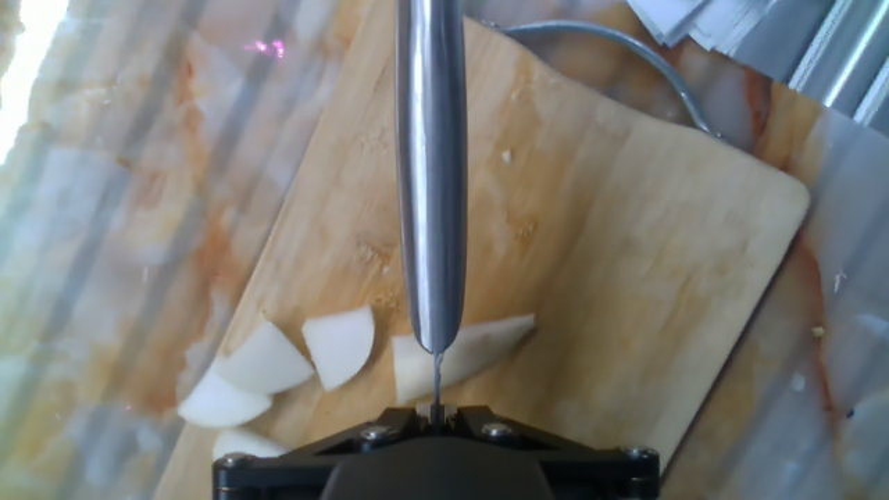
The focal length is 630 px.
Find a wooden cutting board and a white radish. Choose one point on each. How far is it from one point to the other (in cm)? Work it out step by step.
Wooden cutting board: pixel (634, 221), depth ≈ 31.1 cm
White radish: pixel (338, 334), depth ≈ 30.7 cm
Gap in the image plane ≈ 15.6 cm
Depth gap = 31.1 - 30.7 = 0.4 cm
Straight-line distance = sqrt(gap in the image plane^2 + depth gap^2) = sqrt(15.6^2 + 0.4^2) = 15.6 cm
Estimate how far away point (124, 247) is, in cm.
32.1
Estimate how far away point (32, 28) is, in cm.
30.1
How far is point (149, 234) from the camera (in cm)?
32.0
